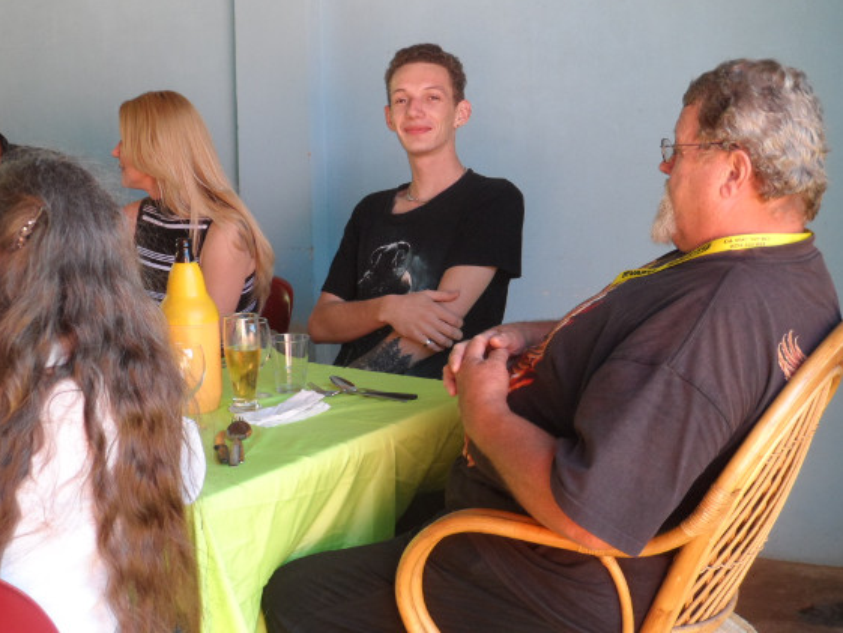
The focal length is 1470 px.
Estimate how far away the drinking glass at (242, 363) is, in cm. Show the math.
Edge pixels: (245, 313), (244, 412)
True size ≈ 16.9 cm
Size in pixels = √((245 − 244)² + (412 − 313)²) = 99 px
Depth = focal length × true size ÷ size in pixels = 1470 × 16.9 ÷ 99 = 250.9 cm
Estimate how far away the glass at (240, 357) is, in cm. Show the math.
Edge pixels: (242, 313), (242, 413)
True size ≈ 16.8 cm
Size in pixels = 413 − 313 = 100 px
Depth = focal length × true size ÷ size in pixels = 1470 × 16.8 ÷ 100 = 247.0 cm
